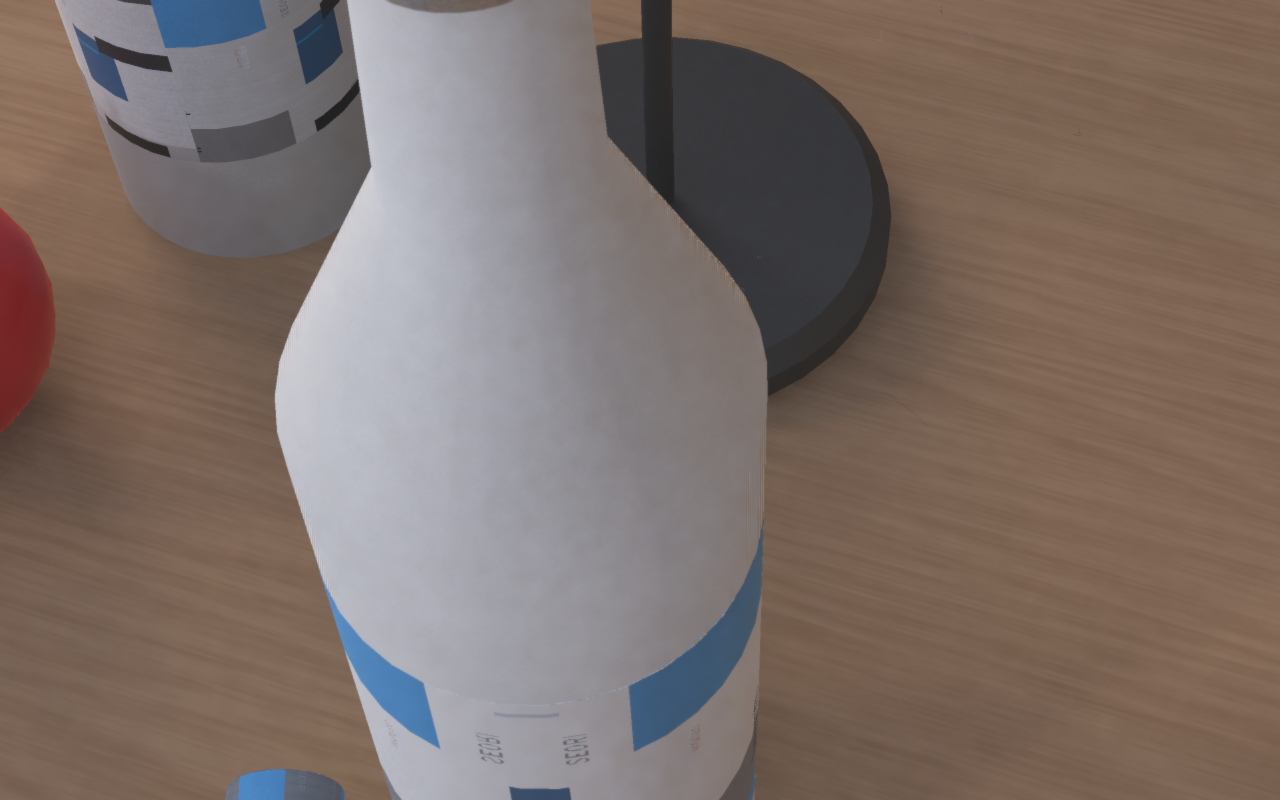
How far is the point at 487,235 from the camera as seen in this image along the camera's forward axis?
285 millimetres

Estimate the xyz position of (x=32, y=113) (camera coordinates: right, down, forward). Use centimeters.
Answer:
(-17.0, -8.0, 61.9)

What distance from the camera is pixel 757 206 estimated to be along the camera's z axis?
570 mm

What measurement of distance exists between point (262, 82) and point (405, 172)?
0.27 meters

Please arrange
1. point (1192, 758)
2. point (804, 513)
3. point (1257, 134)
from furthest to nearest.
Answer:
point (1257, 134), point (804, 513), point (1192, 758)

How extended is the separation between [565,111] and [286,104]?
0.936 feet

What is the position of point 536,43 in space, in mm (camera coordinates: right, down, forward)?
(-12, -42, 261)

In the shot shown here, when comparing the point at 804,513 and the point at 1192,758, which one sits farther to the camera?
the point at 804,513

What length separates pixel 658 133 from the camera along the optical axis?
1.792ft

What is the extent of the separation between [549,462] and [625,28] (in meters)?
0.34

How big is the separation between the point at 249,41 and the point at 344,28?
3.1 centimetres

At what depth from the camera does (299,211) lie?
0.58 m

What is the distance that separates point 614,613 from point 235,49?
242 millimetres

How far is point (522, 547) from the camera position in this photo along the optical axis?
31.6 centimetres

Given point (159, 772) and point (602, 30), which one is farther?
point (602, 30)

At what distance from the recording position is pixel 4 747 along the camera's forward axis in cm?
51.4

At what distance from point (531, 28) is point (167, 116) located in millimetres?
303

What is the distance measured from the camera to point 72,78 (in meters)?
0.62

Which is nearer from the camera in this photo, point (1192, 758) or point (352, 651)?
point (352, 651)

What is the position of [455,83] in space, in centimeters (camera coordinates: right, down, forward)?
(-2.2, -3.7, 26.2)

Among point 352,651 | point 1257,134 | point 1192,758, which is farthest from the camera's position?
point 1257,134

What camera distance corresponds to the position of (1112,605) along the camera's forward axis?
1.723 feet

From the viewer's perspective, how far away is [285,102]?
1.787 ft
